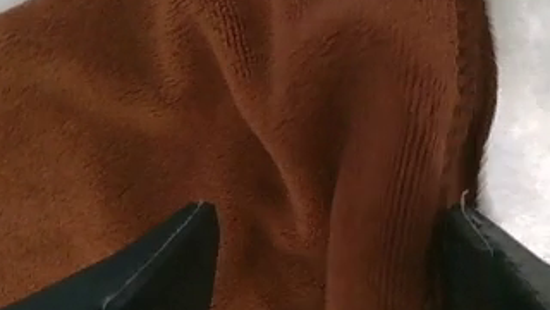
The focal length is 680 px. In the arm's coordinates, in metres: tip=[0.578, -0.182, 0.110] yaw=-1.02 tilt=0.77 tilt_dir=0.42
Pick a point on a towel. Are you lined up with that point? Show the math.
Towel: at (231, 61)
Where the gripper would land, going straight down: (322, 210)
Offset right in the picture ≈ -0.021 m
Offset up in the picture ≈ 0.035 m
Picture right, in the arm's axes = (cos(yaw), sin(yaw)) = (cos(-1.02), sin(-1.02)) = (0.523, -0.852)
Picture up, in the arm's axes = (-sin(yaw), cos(yaw)) = (0.852, 0.523)
Move = offset right * picture right + offset up * picture up = -0.021 * (0.523, -0.852) + 0.035 * (0.852, 0.523) = (0.019, 0.036) m
New position = tip + move = (0.578, -0.182) + (0.019, 0.036) = (0.597, -0.146) m
Length of the move = sqrt(0.019^2 + 0.036^2) = 0.041 m
Lined up (within 0.02 m)? 0.041 >= 0.02, so no
